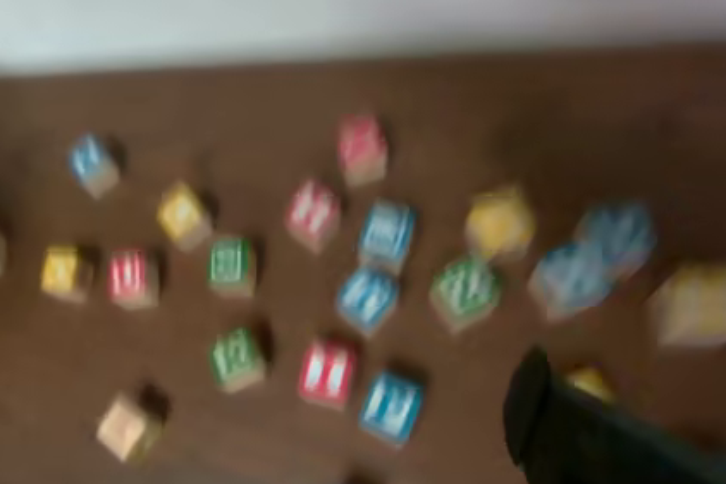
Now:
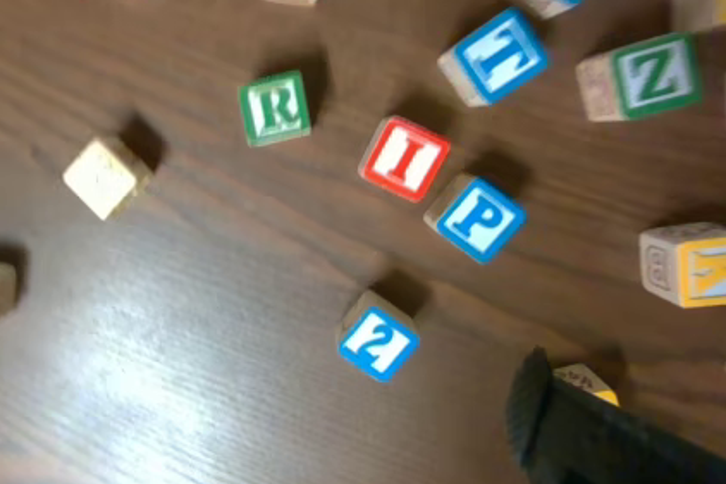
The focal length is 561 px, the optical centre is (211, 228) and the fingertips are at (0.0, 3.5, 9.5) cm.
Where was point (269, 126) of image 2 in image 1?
[230, 372]
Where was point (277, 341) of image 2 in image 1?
out of view
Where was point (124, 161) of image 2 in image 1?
[137, 413]
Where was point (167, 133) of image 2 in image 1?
[169, 395]
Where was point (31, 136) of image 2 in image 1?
[76, 413]
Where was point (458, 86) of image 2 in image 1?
[353, 325]
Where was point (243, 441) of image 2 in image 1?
out of view
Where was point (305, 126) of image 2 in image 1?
[255, 368]
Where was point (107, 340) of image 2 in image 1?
out of view
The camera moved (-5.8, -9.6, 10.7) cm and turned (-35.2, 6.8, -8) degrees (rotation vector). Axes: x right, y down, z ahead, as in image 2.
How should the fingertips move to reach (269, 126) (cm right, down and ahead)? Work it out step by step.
In image 1: (230, 372)
Lens distortion: small
Corrected for the turn = (230, 372) rotated by (35.2, -6.8, 8) degrees = (165, 12)
Shift in y = 12 - 126 = -114 px
Pixels from centre = 12 - 228 = -216 px
Depth = (focal length × move down - pixels from centre × move ahead) / shift = (561 × (-9.6) - (-216) × 10.7) / (-114) = (-5385.6 - (-2311.2)) / (-114) = -3074.4 / (-114) = 27.0 cm
Right of the camera = (x - centre x) × depth / focal length = (269 - 211) × 27.0 / 561 = 2.8 cm
Down from the camera = (y - centre y) × depth / focal length = (126 - 228) × 27.0 / 561 = -4.9 cm
From the fingertips = (right, down, depth) - fingertips = (2.8, -4.9, 27.0) - (0.0, 3.5, 9.5) = (2.8, -8.4, 17.5) cm
If I closed now, would that point be between the fingertips? no
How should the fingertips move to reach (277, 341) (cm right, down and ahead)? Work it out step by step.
In image 1: out of view, so can't triangulate
Estimated depth ≈ 31.6 cm
Right of the camera = (x - centre x) × depth / focal length = (277 - 211) × 31.6 / 561 = 3.7 cm
Down from the camera = (y - centre y) × depth / focal length = (341 - 228) × 31.6 / 561 = 6.4 cm
From the fingertips = (right, down, depth) - fingertips = (3.7, 6.4, 31.6) - (0.0, 3.5, 9.5) = (3.7, 2.9, 22.1) cm
If I closed now, would that point be between the fingertips? no
